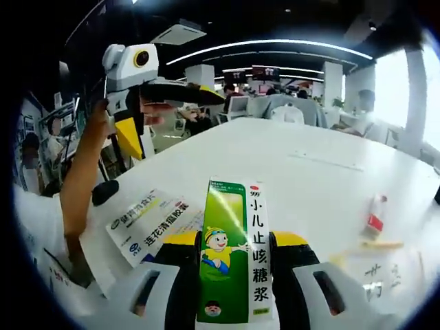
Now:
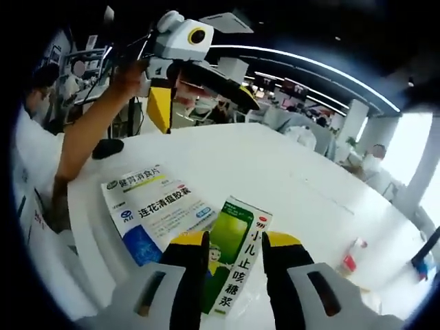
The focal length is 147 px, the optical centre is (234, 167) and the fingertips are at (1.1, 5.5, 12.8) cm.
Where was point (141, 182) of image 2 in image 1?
[141, 212]
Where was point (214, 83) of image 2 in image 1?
[175, 94]
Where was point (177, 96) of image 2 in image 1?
[146, 120]
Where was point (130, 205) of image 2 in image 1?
[135, 237]
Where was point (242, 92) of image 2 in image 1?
[204, 92]
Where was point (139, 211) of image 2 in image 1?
[145, 240]
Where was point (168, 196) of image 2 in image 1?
[169, 217]
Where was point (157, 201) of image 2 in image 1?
[159, 225]
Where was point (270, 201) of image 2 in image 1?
[273, 187]
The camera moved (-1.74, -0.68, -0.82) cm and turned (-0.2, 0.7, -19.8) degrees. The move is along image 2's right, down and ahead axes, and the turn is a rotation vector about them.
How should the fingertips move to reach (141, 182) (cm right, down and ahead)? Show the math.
Same point in image 1: (141, 212)
Lens distortion: too large to triangulate
Depth: about 17.7 cm
Right of the camera: about -13.3 cm
Down from the camera: about 2.2 cm
From the fingertips = (right, down, depth) - fingertips = (-13.3, 2.2, 17.7) - (1.1, 5.5, 12.8) = (-14.4, -3.3, 4.9) cm
Is that point where the fingertips would close? no
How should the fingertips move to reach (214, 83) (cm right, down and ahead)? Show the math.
Same point in image 1: (175, 94)
Lens distortion: too large to triangulate
Depth: about 20.0 cm
Right of the camera: about -3.2 cm
Down from the camera: about -13.1 cm
From the fingertips = (right, down, depth) - fingertips = (-3.2, -13.1, 20.0) - (1.1, 5.5, 12.8) = (-4.3, -18.6, 7.2) cm
Is that point where the fingertips would close? no
